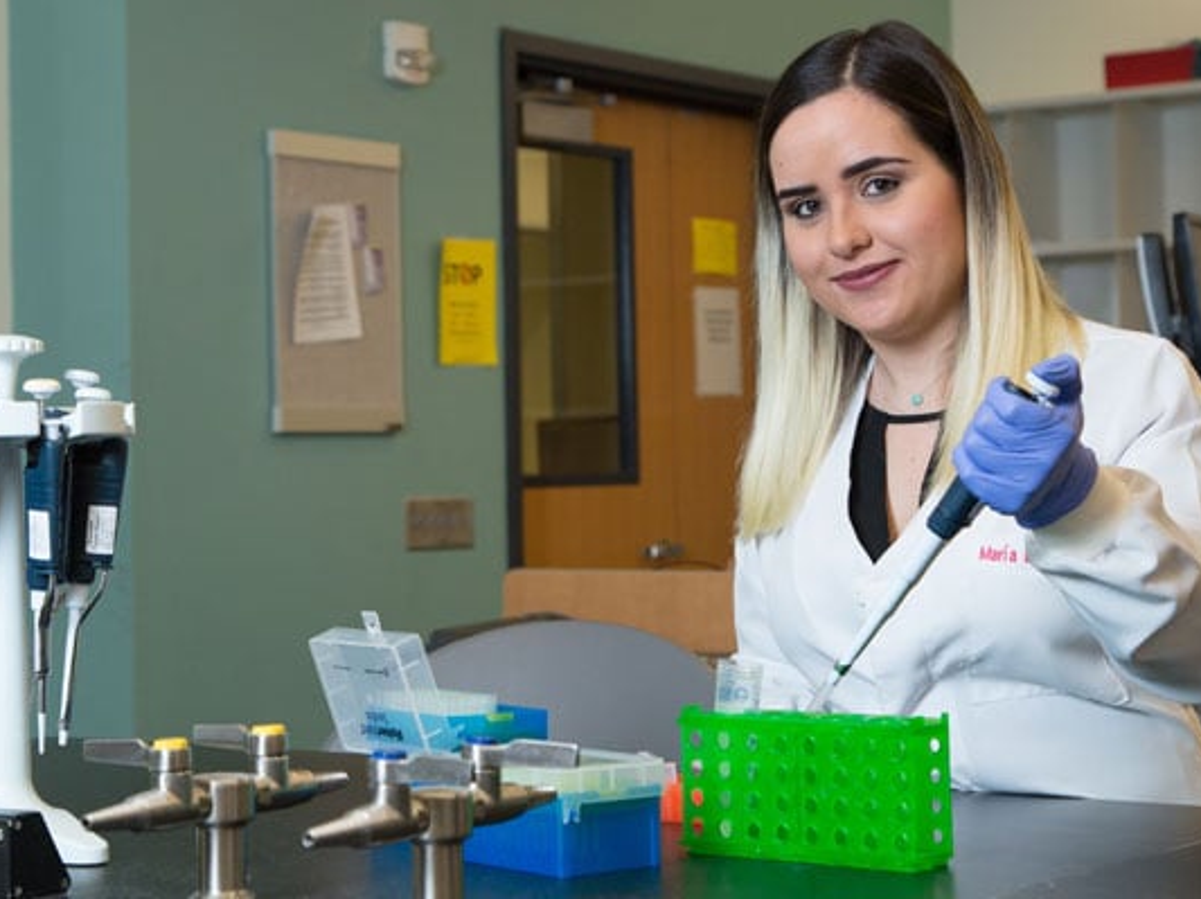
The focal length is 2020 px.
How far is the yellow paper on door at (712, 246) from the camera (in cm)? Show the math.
Edge pixels: (714, 218), (714, 276)
Physical size ≈ 14.3 cm
Size in the image = 276 - 218 = 58 px
Distance = focal length × physical size / size in the image = 2020 × 14.3 / 58 = 498.0 cm
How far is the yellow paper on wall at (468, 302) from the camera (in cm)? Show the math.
Edge pixels: (467, 237), (468, 367)
Physical size ≈ 26.5 cm
Size in the image = √((468 - 467)² + (367 - 237)²) = 130 px
Distance = focal length × physical size / size in the image = 2020 × 26.5 / 130 = 411.8 cm
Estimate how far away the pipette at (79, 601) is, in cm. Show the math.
Edge pixels: (85, 440), (68, 743)
Physical size ≈ 19.9 cm
Size in the image = √((85 - 68)² + (743 - 440)²) = 303 px
Distance = focal length × physical size / size in the image = 2020 × 19.9 / 303 = 132.7 cm
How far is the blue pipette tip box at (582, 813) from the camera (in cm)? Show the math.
Edge pixels: (465, 841), (661, 841)
Physical size ≈ 12.2 cm
Size in the image = 661 - 465 = 196 px
Distance = focal length × physical size / size in the image = 2020 × 12.2 / 196 = 125.7 cm
